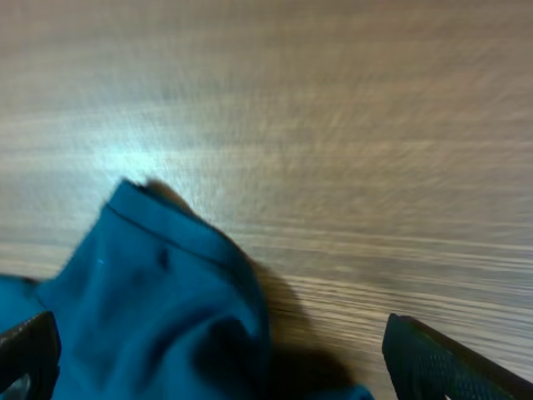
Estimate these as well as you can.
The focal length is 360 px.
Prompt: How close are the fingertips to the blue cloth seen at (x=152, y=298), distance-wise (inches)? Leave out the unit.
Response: 4.8

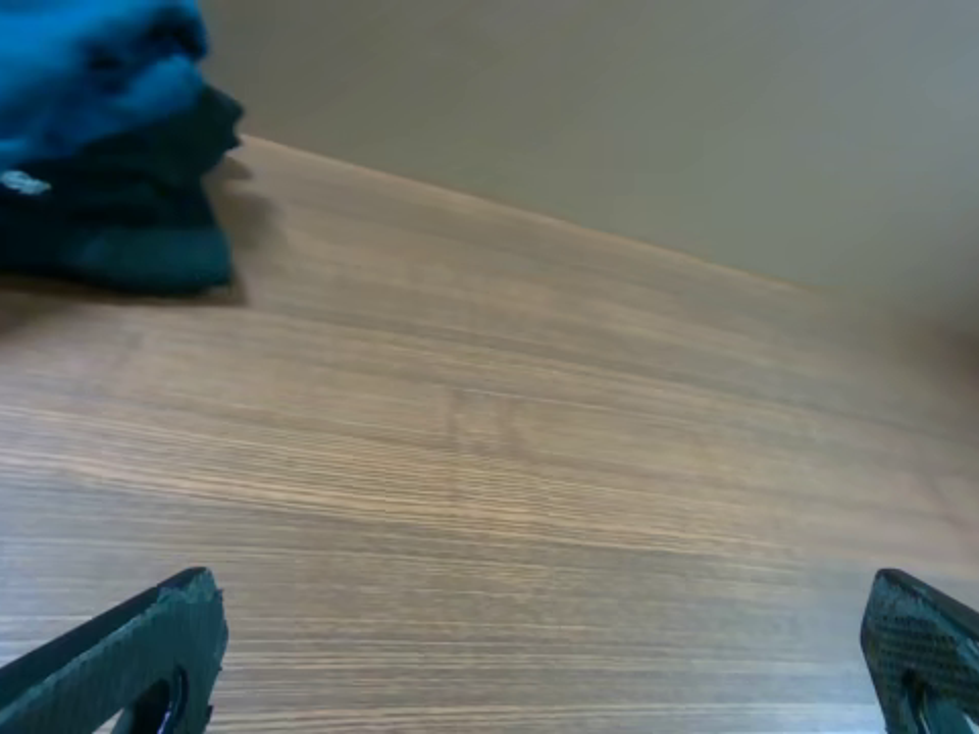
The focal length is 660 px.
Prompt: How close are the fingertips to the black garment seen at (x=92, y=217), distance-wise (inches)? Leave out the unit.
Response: 14.0

